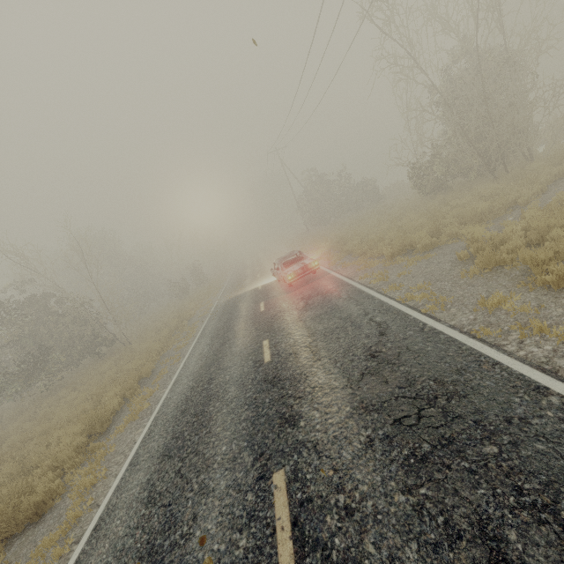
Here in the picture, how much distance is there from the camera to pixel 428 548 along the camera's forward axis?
2.47 meters

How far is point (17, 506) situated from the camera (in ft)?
21.5

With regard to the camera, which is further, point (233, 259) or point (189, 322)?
point (233, 259)

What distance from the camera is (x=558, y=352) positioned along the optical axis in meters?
3.97

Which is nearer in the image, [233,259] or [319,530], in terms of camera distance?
[319,530]

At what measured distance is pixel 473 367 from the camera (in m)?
4.19

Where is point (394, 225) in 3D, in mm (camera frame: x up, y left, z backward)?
(3200, -6325, -15875)

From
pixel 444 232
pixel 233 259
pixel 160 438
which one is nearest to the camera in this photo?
pixel 160 438

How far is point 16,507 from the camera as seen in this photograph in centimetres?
600

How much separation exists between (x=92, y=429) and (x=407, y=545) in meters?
9.59

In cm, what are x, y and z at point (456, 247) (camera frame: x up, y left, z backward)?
(118, -591, -958)

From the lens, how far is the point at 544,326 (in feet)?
14.3

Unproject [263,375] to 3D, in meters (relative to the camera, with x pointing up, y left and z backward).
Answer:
(-2.25, 0.43, -6.75)

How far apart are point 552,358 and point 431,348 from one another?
1.56m

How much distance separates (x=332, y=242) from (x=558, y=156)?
11.8 m

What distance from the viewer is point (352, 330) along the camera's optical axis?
694cm

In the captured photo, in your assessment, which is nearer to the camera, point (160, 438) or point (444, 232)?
point (160, 438)

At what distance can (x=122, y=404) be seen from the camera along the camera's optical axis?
10367mm

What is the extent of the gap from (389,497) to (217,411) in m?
4.20

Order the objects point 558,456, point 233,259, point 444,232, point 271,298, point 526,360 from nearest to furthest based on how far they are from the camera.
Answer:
1. point 558,456
2. point 526,360
3. point 444,232
4. point 271,298
5. point 233,259

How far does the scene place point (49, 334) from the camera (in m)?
19.3

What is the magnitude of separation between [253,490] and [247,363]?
4.10m

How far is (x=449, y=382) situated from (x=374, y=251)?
943 cm
